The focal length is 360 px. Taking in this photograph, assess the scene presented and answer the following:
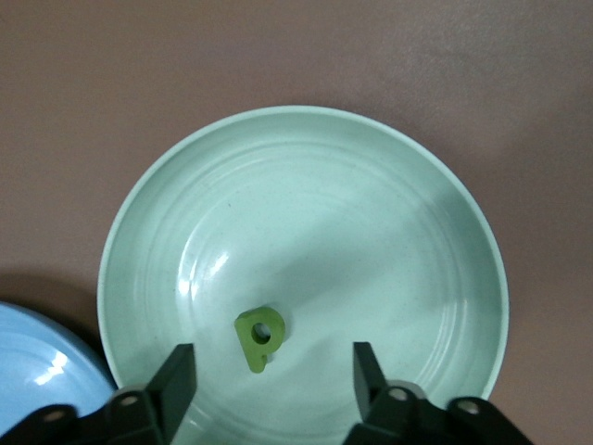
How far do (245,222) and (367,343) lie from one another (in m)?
0.09

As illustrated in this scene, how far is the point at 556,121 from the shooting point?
6.99 inches

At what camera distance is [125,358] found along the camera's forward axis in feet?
0.61

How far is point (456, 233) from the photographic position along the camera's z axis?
170 millimetres

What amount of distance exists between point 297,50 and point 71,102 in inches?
5.06

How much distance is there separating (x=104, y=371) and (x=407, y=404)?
6.24 inches

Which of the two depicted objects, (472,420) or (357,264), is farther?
(357,264)

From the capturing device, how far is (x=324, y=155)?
0.583 feet

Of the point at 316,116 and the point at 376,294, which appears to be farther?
the point at 376,294

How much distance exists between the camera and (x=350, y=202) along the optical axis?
18.5 cm

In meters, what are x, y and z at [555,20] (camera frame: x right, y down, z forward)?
(0.125, -0.098, 0.173)

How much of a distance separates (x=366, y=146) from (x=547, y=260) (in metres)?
0.11

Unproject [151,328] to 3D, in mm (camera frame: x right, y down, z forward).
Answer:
(-79, 57, 193)

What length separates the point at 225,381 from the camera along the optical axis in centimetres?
19.9

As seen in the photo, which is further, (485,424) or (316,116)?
(316,116)

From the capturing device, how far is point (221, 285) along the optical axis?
0.20m

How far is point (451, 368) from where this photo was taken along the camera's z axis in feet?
0.59

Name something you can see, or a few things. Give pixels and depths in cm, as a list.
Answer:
- green plate (445, 241): 17.5 cm
